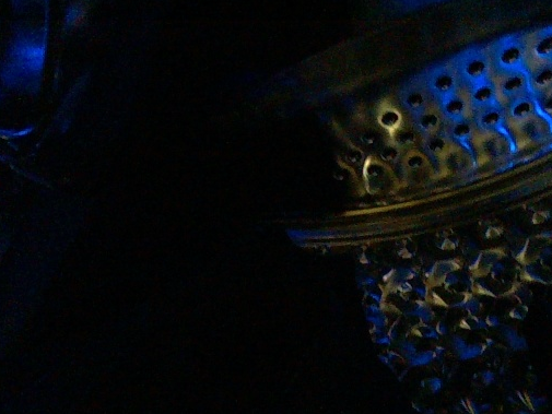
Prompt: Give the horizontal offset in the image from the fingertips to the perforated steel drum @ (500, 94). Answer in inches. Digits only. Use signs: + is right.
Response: 5.0

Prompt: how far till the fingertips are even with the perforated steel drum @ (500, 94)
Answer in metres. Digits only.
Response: 0.227

